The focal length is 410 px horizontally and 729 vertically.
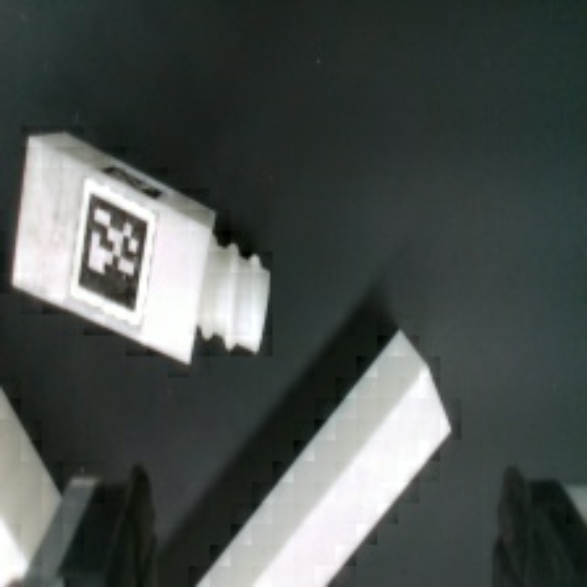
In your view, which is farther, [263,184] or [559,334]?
[559,334]

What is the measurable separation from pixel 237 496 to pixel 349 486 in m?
0.057

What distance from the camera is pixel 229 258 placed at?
164mm

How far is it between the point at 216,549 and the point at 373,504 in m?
0.077

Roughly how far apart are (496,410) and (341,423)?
0.275ft

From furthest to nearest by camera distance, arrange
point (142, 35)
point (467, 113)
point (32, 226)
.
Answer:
point (467, 113) → point (142, 35) → point (32, 226)

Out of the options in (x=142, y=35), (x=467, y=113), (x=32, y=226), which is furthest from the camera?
(x=467, y=113)

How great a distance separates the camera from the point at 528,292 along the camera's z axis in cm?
20.5

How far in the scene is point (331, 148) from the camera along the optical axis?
18.3 centimetres

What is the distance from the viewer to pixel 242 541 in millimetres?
192

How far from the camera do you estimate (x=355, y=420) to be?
183 millimetres

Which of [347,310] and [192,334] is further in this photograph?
[347,310]

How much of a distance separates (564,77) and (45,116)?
0.746 feet

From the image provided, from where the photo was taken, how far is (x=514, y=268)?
20.2cm

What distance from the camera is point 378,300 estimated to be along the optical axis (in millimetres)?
195

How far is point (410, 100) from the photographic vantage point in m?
0.185

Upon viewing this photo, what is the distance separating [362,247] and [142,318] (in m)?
0.096

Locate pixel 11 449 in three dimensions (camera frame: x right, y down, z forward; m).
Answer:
(-0.115, 0.036, 0.166)

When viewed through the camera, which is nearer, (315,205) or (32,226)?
(32,226)

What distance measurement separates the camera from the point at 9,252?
17.0cm

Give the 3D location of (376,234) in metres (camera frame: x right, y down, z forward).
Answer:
(0.036, -0.014, 0.190)

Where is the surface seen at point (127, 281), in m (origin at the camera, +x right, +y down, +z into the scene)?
(-0.062, -0.001, 0.150)

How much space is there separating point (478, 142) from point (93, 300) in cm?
16.7
